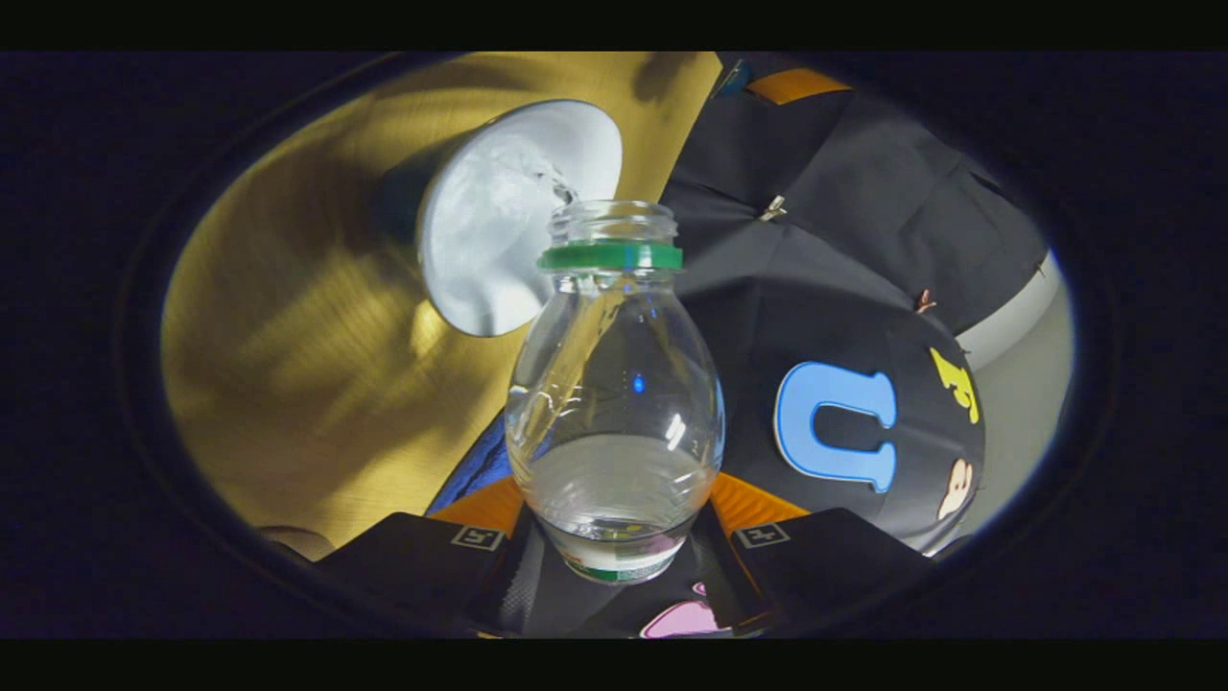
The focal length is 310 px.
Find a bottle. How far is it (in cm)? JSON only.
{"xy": [616, 404], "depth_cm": 7.6}
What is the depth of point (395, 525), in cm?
6.4
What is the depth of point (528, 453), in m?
0.084
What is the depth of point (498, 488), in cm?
10.9
